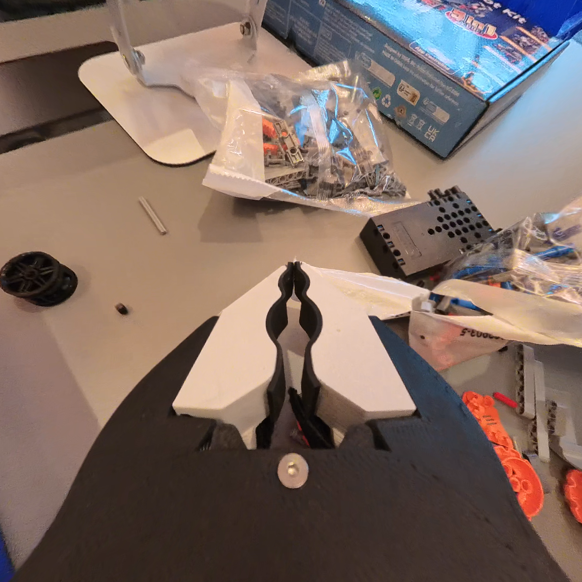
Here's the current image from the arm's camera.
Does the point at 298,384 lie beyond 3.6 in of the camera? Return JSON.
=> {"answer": true}
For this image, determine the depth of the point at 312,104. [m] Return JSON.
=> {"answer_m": 0.218}
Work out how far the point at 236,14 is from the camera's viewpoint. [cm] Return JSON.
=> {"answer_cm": 34.0}
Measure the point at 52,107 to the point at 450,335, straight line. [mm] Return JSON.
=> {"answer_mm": 373}
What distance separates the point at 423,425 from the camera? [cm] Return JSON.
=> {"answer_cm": 5.9}
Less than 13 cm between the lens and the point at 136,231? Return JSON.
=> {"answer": false}
